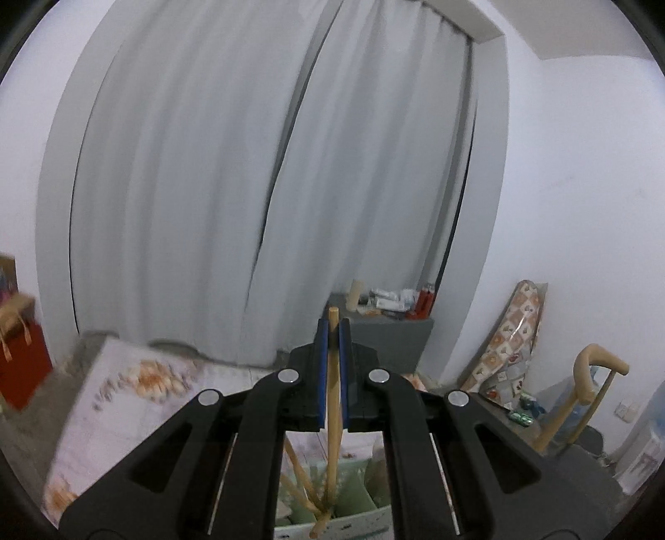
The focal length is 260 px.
Q: Checking: how far is the spot at pixel x=471, y=70 from my camera right now? Report lengths in inches. Leave out the unit.
A: 47.3
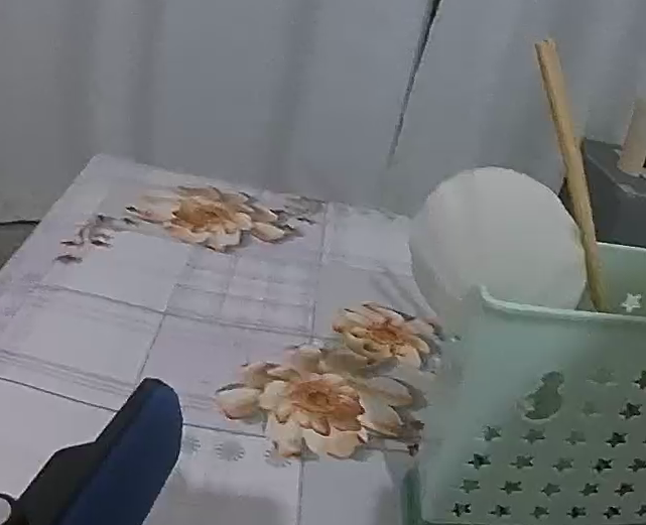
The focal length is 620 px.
Q: Checking: how far is the spot at pixel x=479, y=84 from my camera right now? Report lengths in inches. Leave out the unit.
A: 45.7
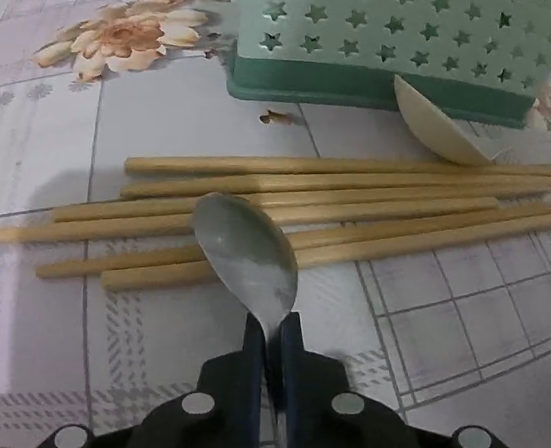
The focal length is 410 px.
Q: Checking: how far is the spot at pixel x=373, y=258 from my camera right now? Report lengths in inches. Leave out the unit.
A: 6.0
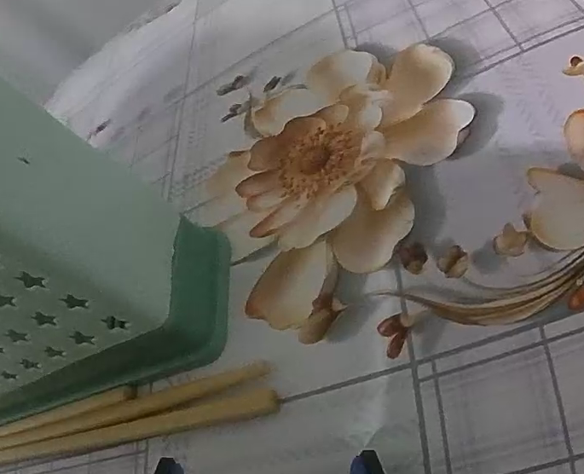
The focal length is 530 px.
Q: Checking: how far is the spot at pixel x=571, y=471 from my camera right now? Report lengths in inches. Leave out the unit.
A: 3.7
